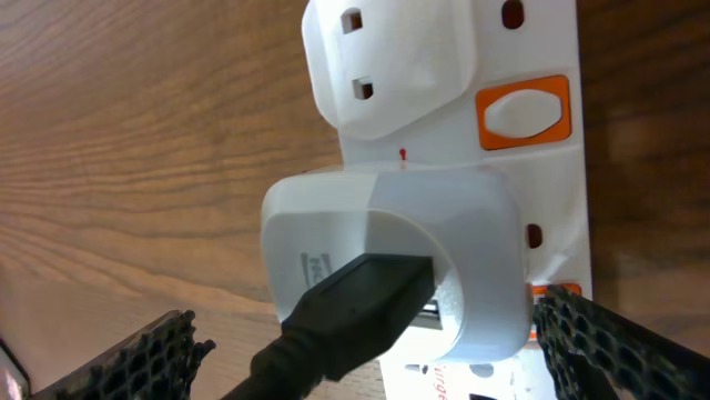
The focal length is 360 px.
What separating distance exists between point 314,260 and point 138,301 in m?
0.232

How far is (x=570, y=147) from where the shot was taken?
88 mm

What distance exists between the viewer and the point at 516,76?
0.087 m

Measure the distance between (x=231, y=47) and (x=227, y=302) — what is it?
0.453 feet

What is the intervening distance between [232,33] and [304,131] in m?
0.055

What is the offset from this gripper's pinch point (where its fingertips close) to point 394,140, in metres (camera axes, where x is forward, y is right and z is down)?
(0.009, 0.012, -0.051)

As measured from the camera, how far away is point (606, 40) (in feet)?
0.319

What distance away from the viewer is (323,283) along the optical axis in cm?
6.6

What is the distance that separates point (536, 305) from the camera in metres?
0.090

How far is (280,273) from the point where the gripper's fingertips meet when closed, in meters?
0.024

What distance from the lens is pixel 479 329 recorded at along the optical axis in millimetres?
76

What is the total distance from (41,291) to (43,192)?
0.125 metres

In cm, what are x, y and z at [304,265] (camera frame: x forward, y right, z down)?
(9.2, -1.2, 1.7)

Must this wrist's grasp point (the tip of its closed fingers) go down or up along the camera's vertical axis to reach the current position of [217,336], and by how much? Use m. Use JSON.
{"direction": "down", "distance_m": 0.050}

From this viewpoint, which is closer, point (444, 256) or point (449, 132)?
point (444, 256)

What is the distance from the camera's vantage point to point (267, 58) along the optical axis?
15.2cm

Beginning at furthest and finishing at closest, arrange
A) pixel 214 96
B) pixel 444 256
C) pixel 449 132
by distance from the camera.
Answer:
pixel 214 96
pixel 449 132
pixel 444 256

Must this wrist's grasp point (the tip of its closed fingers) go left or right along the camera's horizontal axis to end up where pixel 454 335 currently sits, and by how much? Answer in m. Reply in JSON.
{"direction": "right", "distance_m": 0.022}

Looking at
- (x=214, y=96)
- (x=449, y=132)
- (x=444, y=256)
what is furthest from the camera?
(x=214, y=96)

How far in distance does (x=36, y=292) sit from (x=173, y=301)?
9.17 inches

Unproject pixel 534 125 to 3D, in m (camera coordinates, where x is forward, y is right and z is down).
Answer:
(0.088, 0.045, -0.018)

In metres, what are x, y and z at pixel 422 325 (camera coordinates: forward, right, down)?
(0.080, 0.016, 0.028)

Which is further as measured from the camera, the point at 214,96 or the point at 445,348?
the point at 214,96

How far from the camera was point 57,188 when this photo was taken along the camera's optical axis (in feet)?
0.912

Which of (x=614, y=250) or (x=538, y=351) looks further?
(x=614, y=250)

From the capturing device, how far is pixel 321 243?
3.45 inches

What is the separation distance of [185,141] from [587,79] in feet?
0.587
